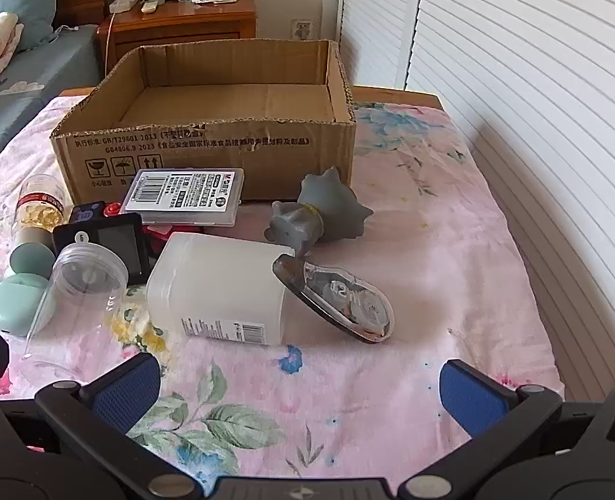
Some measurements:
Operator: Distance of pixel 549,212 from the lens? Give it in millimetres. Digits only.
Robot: 482
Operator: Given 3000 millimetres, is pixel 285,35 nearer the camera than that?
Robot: yes
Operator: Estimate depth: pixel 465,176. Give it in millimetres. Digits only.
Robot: 415
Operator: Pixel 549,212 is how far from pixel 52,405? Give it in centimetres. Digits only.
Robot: 54.6
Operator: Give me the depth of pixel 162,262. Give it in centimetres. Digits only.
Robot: 26.0
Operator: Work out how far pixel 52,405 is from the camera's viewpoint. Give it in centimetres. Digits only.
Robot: 7.4
